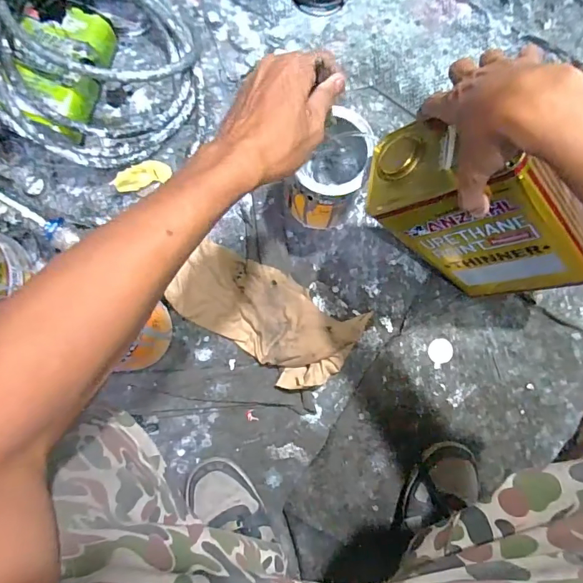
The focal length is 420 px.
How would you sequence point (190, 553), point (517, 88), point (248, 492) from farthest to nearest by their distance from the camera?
point (248, 492), point (517, 88), point (190, 553)

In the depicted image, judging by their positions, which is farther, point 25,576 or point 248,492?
point 248,492

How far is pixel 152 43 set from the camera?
70.3cm

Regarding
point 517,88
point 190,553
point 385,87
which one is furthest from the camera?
point 385,87

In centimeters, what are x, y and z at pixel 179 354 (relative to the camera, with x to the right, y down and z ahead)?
(-16.0, 9.5, 60.1)

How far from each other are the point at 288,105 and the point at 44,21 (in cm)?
50.5

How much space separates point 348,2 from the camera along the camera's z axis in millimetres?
724

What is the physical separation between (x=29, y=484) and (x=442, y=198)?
39.1cm

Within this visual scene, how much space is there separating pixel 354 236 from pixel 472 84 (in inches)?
12.64

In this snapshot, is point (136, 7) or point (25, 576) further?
point (136, 7)

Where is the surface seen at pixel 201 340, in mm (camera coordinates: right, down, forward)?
(-129, 76, 604)

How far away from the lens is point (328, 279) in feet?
2.105

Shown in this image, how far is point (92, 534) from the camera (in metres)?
0.210

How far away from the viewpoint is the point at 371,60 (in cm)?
70.2

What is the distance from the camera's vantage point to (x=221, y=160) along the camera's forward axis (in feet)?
0.993

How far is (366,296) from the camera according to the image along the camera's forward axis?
640 mm

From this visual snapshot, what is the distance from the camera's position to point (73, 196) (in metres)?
0.654

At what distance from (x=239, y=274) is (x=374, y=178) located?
0.229m

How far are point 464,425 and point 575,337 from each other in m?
0.219

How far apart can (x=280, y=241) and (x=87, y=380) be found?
0.444m

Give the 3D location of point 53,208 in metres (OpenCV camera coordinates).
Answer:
(-0.351, -0.115, 0.652)

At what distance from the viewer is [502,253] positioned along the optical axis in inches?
19.22
